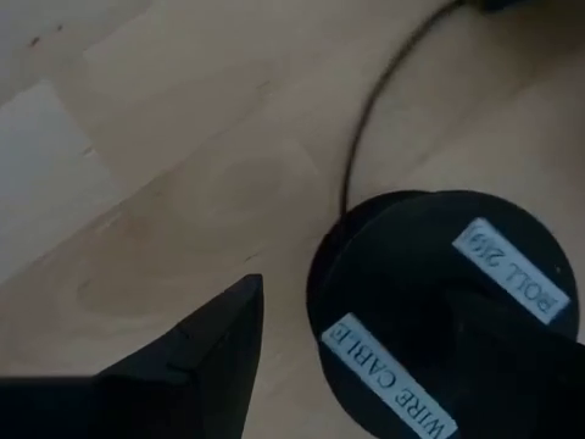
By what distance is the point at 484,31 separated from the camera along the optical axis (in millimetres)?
124

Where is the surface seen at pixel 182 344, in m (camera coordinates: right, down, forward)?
(-0.018, 0.021, 0.067)

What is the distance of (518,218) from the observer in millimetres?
94

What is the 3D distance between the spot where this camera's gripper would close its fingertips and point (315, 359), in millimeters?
34

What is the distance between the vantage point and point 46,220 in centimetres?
12.3

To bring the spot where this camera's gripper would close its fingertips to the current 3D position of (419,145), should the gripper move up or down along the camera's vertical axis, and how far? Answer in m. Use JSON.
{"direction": "up", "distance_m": 0.044}

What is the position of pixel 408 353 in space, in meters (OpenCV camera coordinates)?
(0.027, 0.031, 0.091)

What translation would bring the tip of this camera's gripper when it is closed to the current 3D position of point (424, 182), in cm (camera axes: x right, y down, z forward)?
(2.9, -3.2, 1.8)

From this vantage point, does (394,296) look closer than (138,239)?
Yes

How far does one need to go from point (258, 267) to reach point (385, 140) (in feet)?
0.188

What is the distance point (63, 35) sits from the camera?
0.391 feet

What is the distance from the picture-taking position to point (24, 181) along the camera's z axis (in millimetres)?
122

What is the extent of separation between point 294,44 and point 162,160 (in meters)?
0.054

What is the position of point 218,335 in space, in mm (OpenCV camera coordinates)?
(-13, 20, 69)

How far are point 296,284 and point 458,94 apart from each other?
80mm

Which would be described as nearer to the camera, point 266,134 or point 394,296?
point 394,296

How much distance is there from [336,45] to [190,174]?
6.1cm

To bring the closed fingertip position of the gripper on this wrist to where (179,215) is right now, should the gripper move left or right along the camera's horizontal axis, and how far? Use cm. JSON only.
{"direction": "left", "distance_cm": 4.9}

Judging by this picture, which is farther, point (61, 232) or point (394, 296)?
point (61, 232)

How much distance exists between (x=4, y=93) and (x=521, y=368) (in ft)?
0.490

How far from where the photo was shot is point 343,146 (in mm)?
125

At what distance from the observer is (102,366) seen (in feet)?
0.418

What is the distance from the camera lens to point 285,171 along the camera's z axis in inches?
4.91

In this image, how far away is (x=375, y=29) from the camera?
0.122m

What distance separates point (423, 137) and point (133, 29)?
95 millimetres
